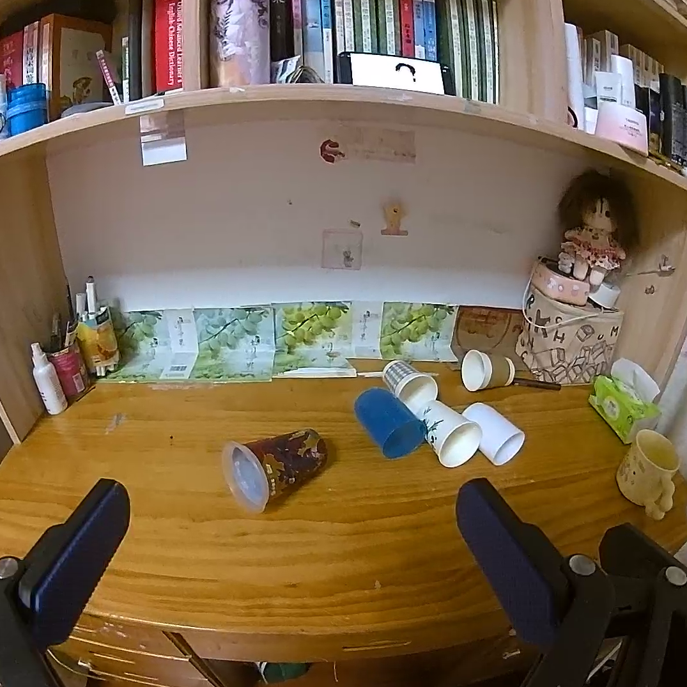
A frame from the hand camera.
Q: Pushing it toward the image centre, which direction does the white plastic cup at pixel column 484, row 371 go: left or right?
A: left
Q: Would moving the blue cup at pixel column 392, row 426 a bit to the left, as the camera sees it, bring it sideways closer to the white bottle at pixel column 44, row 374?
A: yes
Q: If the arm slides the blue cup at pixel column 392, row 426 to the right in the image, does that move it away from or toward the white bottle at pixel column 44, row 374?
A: away from
